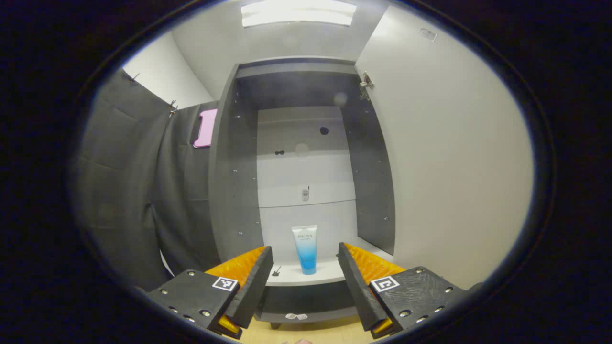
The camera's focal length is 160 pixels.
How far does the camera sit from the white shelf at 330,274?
about 27.6 centimetres
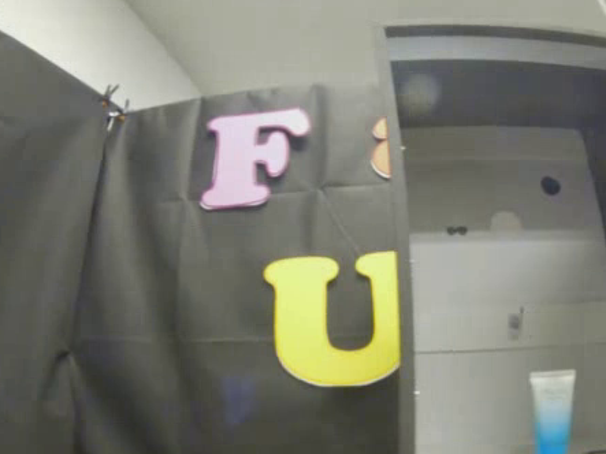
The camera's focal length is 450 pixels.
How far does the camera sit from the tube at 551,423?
about 38.0 centimetres
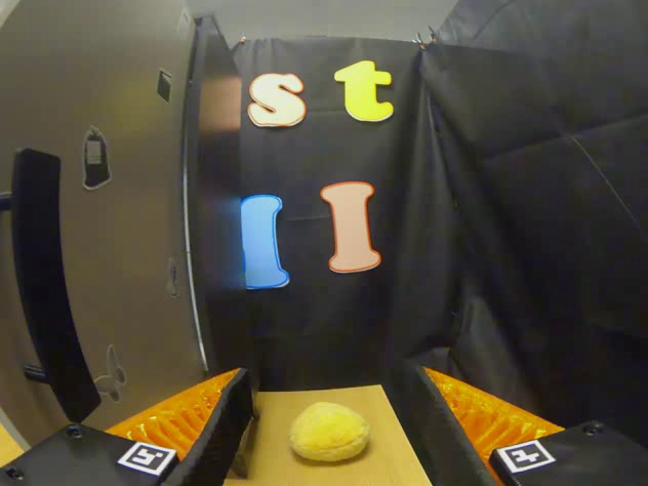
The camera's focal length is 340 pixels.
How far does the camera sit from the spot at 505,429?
about 7.8 centimetres
